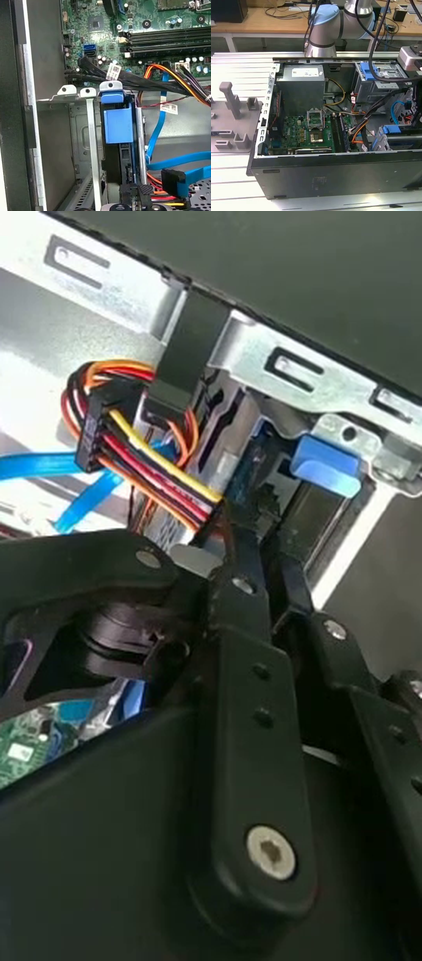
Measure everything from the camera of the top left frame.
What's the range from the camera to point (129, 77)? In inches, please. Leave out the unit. 9.2
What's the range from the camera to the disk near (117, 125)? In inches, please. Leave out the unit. 6.3
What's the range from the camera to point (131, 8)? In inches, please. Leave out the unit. 11.7
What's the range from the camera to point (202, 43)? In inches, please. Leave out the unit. 10.9
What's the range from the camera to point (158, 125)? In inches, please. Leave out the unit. 9.6
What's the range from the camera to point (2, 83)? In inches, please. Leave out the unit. 6.0
